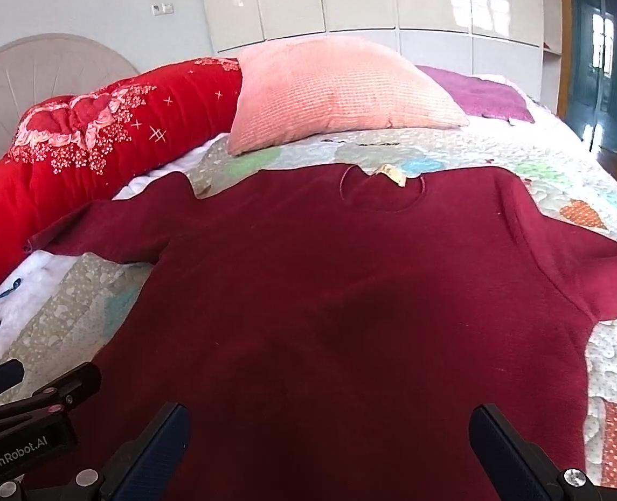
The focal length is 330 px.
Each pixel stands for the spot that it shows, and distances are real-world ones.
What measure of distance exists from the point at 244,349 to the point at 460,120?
53.3 centimetres

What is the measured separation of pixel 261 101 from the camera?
513 millimetres

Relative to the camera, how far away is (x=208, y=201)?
0.399 metres

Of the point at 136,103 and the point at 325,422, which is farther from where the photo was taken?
the point at 136,103

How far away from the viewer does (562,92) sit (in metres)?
1.810

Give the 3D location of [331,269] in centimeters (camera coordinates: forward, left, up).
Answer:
(25.2, -1.7, -1.4)

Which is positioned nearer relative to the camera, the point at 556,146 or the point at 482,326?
the point at 482,326

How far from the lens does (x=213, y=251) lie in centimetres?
29.5

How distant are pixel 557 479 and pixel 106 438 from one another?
0.225 meters

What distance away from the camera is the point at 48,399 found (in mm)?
108

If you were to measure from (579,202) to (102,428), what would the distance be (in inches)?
20.14

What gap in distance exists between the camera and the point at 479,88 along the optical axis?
715mm

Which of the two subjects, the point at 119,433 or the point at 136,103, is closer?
the point at 119,433

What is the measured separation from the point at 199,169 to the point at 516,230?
18.55 inches

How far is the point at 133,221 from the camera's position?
0.379 meters

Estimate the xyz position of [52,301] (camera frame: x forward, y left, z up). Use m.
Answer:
(0.305, 0.304, -0.043)

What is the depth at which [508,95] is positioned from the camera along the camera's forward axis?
678 millimetres

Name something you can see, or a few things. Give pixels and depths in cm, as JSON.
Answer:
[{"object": "dark red long-sleeved sweater", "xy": [349, 317], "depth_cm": 20.7}, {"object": "pink pillow", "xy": [338, 85], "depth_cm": 49.9}]
